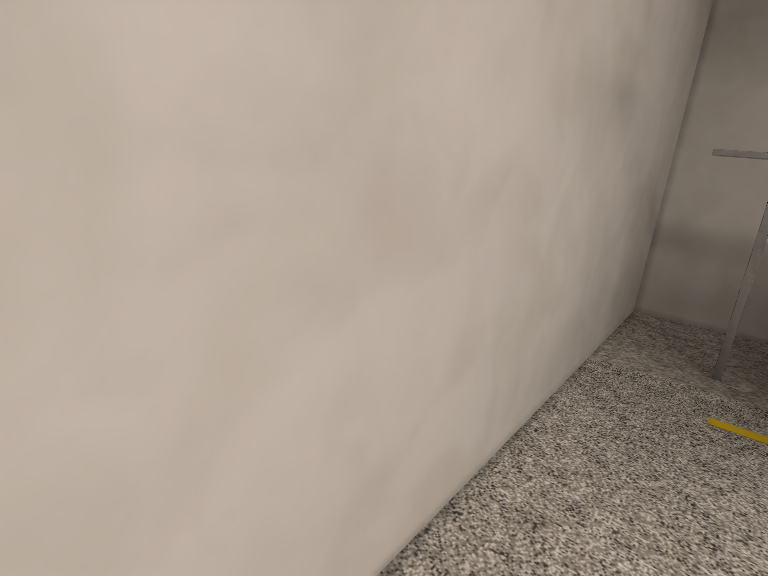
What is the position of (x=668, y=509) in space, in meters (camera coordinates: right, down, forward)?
(0.917, 0.714, 1.541)

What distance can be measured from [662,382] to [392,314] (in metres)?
2.14

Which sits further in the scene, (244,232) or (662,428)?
(662,428)

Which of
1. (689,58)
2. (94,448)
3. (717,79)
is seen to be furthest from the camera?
(717,79)

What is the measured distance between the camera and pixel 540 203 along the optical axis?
4.853 ft

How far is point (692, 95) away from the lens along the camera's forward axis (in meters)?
3.27

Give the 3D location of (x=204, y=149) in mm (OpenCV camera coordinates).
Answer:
(-207, -159, 550)

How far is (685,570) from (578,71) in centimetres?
146.0

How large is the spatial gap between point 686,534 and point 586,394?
862mm

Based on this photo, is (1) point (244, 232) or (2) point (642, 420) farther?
(2) point (642, 420)

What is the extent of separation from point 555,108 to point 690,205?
102.80 inches

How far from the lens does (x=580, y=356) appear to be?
2.54m

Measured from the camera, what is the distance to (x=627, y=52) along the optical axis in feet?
6.02

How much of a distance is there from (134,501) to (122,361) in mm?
191

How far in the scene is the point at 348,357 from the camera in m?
0.87

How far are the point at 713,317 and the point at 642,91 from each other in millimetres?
2030

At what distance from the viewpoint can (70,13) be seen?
0.42 m

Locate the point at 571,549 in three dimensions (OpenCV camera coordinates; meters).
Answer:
(0.526, 0.733, 1.341)

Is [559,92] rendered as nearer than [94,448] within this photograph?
No

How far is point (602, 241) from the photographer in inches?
89.97

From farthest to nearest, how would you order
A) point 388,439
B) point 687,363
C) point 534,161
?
point 687,363
point 534,161
point 388,439

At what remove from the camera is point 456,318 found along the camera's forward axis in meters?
1.20

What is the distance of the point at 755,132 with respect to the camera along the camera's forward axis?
10.195ft
